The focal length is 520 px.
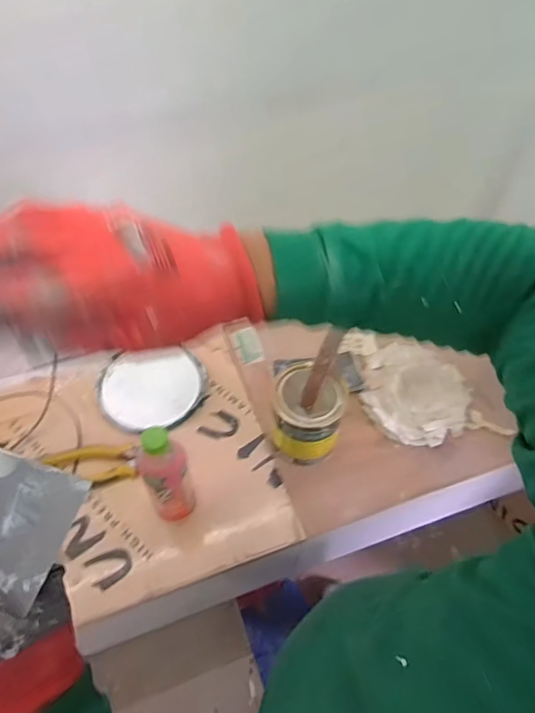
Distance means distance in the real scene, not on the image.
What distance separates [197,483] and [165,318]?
53.7cm

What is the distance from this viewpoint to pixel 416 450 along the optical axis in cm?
84.0

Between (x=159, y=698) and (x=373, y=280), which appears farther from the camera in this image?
(x=159, y=698)

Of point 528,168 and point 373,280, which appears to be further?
point 528,168

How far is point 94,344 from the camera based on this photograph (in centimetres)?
27.9

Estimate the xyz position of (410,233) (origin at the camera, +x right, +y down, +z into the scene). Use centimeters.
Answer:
(9.6, -8.2, 35.0)

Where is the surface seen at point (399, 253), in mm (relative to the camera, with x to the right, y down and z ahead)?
(88, -69, 346)

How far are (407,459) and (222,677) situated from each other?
0.47m

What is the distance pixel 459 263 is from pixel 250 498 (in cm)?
53.6

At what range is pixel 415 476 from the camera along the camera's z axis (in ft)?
2.69

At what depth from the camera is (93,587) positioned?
27.56 inches

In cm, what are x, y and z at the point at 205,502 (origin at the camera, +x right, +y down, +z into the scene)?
(-9.1, 21.7, 77.4)

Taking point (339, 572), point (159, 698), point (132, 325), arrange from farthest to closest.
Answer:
point (339, 572)
point (159, 698)
point (132, 325)

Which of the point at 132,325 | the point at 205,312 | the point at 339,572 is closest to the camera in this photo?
the point at 132,325

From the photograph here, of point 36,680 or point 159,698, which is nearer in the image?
point 36,680

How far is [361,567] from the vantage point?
1.60 metres

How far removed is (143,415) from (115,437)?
0.183 feet

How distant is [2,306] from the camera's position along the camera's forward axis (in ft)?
0.76

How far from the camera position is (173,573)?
2.336 feet

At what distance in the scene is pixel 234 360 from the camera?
922 millimetres

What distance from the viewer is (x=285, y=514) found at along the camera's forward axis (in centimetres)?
76.4

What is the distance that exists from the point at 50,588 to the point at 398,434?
0.59 metres

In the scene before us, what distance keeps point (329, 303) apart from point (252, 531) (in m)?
0.51
